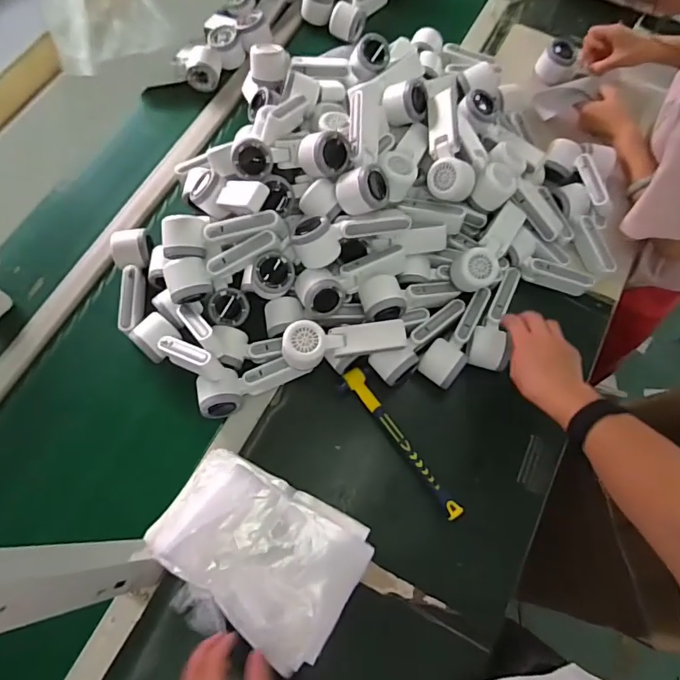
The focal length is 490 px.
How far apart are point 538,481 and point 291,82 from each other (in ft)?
2.284

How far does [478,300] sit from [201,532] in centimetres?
49.3

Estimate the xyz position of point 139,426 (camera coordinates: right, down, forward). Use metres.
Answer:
(-0.286, 0.124, 0.703)

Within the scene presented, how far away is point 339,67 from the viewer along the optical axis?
2.770 feet

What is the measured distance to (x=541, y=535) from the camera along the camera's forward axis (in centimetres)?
93.0

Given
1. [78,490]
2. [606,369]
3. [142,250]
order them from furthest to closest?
1. [606,369]
2. [142,250]
3. [78,490]

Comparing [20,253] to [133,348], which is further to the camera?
[20,253]

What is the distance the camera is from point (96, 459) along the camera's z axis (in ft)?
2.208

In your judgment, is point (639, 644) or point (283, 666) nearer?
point (283, 666)

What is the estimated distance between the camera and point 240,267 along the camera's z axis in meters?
0.712

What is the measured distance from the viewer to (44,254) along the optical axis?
82.2cm

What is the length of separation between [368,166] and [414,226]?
125mm

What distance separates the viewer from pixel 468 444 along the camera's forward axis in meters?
0.692

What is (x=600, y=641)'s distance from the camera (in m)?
0.811

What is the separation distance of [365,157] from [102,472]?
561 millimetres

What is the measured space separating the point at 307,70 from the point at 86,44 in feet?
2.330

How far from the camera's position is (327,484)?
679 mm

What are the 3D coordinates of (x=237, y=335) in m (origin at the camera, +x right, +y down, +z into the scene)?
(-0.147, -0.006, 0.707)

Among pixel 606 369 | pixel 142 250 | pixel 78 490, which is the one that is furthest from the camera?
pixel 606 369

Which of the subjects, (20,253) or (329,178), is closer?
(329,178)

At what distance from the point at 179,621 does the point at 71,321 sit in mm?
463

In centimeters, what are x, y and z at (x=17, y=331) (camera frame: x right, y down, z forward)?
(-49.4, -1.3, 75.2)

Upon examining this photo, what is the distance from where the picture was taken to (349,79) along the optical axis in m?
0.833
